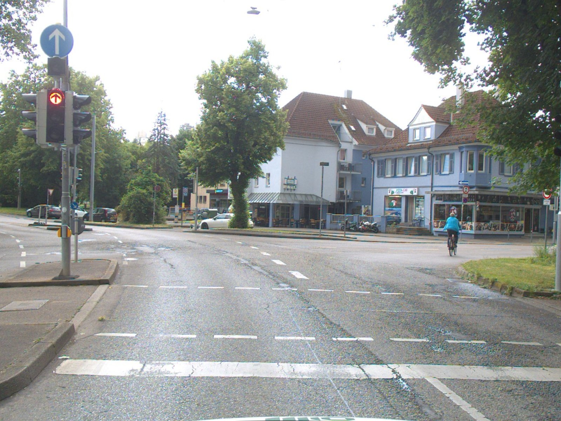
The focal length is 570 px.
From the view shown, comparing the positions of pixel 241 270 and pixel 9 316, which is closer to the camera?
pixel 9 316

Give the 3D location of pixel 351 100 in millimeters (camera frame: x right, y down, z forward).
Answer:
(8474, -12408, 67038)

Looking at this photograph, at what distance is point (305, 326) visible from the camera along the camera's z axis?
24.3 ft

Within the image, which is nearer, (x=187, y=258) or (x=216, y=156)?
(x=187, y=258)

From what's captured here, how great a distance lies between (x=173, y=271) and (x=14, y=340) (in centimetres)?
765

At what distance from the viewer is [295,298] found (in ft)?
31.8

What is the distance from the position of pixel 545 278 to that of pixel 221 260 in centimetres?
851

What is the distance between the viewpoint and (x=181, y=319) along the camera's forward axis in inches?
301

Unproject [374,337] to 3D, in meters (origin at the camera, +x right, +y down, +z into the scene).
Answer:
(1.14, 1.45, 6.83)

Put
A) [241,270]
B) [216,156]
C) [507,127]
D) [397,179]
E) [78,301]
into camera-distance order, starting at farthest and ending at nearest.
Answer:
[397,179] > [216,156] > [507,127] > [241,270] > [78,301]

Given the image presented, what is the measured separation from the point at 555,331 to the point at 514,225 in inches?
1614

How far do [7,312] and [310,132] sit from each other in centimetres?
5218

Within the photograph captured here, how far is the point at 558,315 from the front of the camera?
903cm

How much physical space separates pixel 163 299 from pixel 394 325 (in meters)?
3.76

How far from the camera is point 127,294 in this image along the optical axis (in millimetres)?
9663

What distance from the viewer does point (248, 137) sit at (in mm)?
40288

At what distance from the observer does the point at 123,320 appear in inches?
295

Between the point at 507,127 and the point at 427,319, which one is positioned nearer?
the point at 427,319

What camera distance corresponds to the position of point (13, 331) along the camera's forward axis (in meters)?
6.07

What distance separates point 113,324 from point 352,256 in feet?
43.0

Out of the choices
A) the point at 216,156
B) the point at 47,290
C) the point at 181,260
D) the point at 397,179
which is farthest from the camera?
the point at 397,179

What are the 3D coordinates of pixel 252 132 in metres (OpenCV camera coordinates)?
(-1.83, -4.91, 37.52)

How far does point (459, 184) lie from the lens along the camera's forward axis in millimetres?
42026
